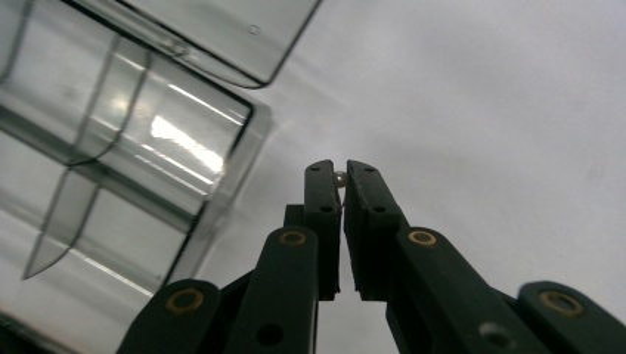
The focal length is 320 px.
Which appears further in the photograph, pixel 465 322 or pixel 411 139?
pixel 411 139

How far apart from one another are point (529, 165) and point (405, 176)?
5.3 cm

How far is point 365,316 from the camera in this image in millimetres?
160

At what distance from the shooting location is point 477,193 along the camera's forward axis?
143 mm

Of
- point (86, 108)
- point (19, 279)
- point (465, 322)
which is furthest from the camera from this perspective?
point (19, 279)

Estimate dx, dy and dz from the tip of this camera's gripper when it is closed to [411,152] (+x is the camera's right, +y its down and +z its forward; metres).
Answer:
(0.035, -0.017, 0.030)

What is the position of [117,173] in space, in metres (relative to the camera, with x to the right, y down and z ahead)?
(-0.094, -0.002, 0.154)

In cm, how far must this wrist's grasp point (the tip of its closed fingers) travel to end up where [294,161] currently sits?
4.1

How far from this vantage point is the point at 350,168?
0.098 m

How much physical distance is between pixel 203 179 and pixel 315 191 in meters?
0.084

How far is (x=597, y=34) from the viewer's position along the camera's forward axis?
12.7 cm

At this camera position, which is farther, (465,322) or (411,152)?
(411,152)

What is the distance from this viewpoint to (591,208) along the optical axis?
0.141m

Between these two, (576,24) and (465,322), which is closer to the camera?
(465,322)

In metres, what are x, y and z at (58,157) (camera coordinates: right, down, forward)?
(-0.124, -0.010, 0.155)

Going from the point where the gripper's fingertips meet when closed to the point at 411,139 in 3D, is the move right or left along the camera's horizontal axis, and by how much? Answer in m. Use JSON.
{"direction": "right", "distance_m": 0.034}

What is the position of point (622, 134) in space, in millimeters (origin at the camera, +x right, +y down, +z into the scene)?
(130, -18, 134)

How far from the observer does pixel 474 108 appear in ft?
0.446

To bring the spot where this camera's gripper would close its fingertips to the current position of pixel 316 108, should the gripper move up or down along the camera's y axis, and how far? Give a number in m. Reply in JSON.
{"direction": "up", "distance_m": 0.037}

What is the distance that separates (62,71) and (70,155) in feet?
0.128

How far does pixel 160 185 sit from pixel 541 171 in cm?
17.4

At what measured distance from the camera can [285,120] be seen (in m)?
0.143

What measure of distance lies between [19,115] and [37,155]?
0.065 feet

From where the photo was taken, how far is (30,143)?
15.5cm

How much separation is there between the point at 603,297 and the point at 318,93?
0.162 meters

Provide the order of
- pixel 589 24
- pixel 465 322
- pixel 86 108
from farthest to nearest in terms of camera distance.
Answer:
pixel 86 108 → pixel 589 24 → pixel 465 322

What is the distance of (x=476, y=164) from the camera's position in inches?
5.54
